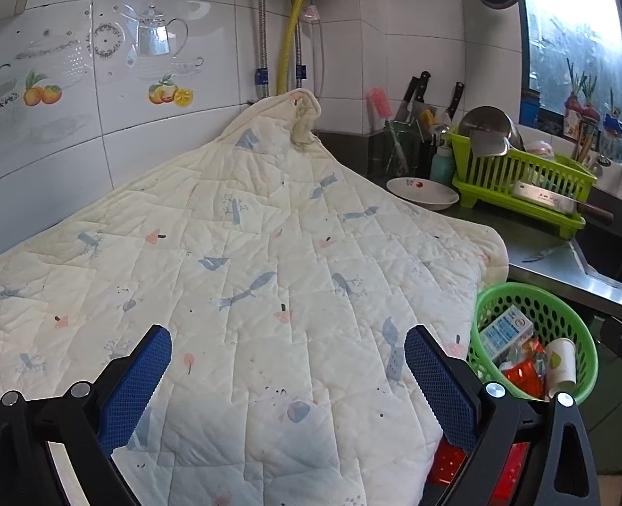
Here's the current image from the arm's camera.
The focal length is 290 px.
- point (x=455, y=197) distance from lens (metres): 0.636
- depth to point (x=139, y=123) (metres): 0.394
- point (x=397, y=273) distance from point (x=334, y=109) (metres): 0.600
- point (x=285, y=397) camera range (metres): 0.247
